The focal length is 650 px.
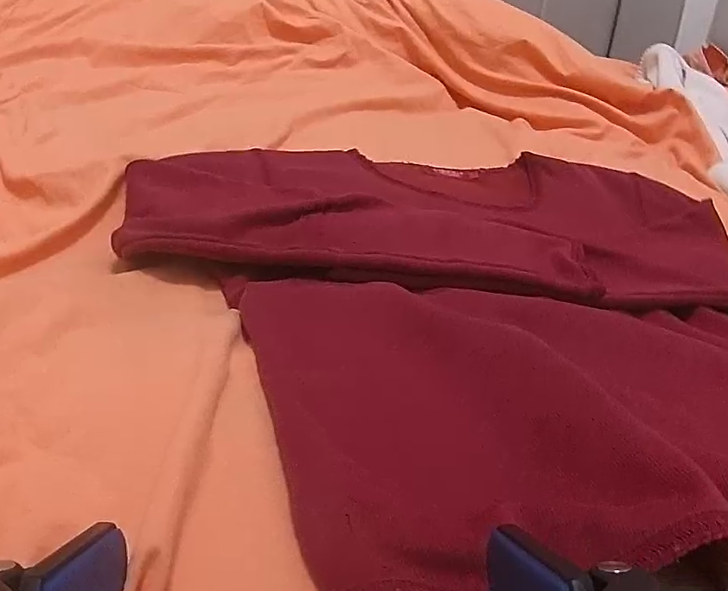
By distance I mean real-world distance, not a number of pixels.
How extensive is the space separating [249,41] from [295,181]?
501mm

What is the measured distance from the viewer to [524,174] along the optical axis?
63.5 cm

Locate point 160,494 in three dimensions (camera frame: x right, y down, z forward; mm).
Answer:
(-57, 56, 171)

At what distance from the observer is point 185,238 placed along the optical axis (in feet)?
1.284

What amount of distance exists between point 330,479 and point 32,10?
1.139m

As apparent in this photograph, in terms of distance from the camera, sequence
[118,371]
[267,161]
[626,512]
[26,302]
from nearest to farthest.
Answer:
1. [626,512]
2. [118,371]
3. [26,302]
4. [267,161]

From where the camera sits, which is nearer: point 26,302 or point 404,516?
point 404,516

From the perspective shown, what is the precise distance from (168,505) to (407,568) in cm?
6.8

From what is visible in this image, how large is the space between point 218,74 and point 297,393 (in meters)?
0.693

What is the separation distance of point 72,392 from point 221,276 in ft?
0.616

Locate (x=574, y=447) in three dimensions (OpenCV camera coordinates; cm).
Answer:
(7.3, 5.1, 21.1)

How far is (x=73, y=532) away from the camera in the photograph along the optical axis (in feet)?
0.498

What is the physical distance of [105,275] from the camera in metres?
0.388

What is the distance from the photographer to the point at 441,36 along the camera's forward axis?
93.9 cm

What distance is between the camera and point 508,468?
21.1 cm

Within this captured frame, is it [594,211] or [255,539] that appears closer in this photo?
[255,539]

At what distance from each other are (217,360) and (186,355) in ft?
0.044

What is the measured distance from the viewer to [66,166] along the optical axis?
1.628 ft

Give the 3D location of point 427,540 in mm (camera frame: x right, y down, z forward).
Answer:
(18, 67, 170)

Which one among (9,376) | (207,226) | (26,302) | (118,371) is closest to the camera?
(9,376)

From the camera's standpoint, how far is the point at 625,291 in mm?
444

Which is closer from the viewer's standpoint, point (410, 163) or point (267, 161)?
point (267, 161)

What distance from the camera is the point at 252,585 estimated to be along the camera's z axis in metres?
0.157
